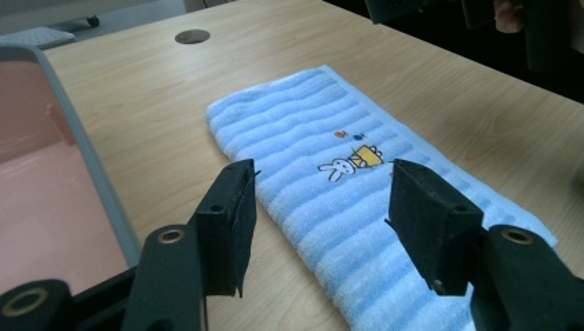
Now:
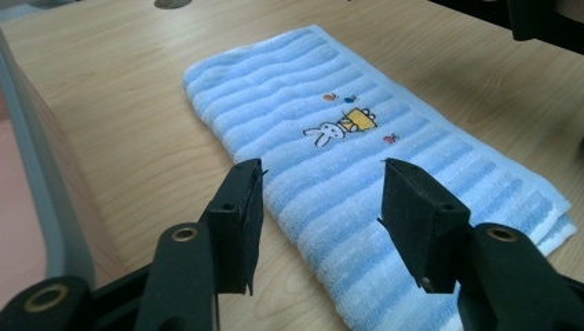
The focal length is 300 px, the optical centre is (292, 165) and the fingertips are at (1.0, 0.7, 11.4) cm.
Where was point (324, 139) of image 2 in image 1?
[337, 175]
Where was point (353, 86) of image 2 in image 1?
[361, 124]
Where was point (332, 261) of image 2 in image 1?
[348, 288]
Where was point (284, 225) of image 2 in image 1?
[303, 254]
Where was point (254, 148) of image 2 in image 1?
[274, 182]
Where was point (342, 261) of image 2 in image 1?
[356, 288]
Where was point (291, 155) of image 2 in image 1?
[308, 189]
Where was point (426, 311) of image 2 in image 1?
out of view
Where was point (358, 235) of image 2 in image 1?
[370, 264]
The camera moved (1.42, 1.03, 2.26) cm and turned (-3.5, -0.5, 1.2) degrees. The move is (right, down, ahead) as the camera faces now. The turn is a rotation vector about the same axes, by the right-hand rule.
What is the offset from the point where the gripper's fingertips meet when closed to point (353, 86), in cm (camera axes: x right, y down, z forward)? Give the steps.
In image 1: (361, 124)
Lens distortion: small
Corrected for the turn = (361, 124) rotated by (3.5, 0.5, -1.2) degrees = (363, 104)
Shift in y = 104 - 86 = 18 px
Pixels from centre = 104 - 165 = -61 px
Depth = (focal length * move down - pixels from centre * move ahead) / shift = (300 * 1.03 - (-61) * 2.26) / 18 = (309 - (-137.86)) / 18 = 446.86 / 18 = 24.8 cm
Right of the camera = (x - centre x) * depth / focal length = (353 - 292) * 24.8 / 300 = 5.0 cm
Down from the camera = (y - centre y) * depth / focal length = (86 - 165) * 24.8 / 300 = -6.5 cm
Offset = (right, down, depth) - fingertips = (5.0, -6.5, 24.8) - (1.0, 0.7, 11.4) = (4.0, -7.2, 13.4) cm
Would the fingertips close on that exact spot? no
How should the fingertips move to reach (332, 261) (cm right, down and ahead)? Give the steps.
In image 1: (348, 288)
Lens distortion: small
Corrected for the turn = (348, 288) rotated by (3.5, 0.5, -1.2) degrees = (352, 266)
Shift in x = 352 - 332 = 20 px
Pixels from centre = 352 - 292 = 60 px
Depth = (focal length * move right - pixels from centre * move ahead) / shift = (300 * 1.42 - 60 * 2.26) / 20 = (426 - 135.6) / 20 = 290.4 / 20 = 14.5 cm
Right of the camera = (x - centre x) * depth / focal length = (332 - 292) * 14.5 / 300 = 1.9 cm
Down from the camera = (y - centre y) * depth / focal length = (261 - 165) * 14.5 / 300 = 4.6 cm
Offset = (right, down, depth) - fingertips = (1.9, 4.6, 14.5) - (1.0, 0.7, 11.4) = (0.9, 3.9, 3.1) cm
Would the fingertips close on that exact spot? no
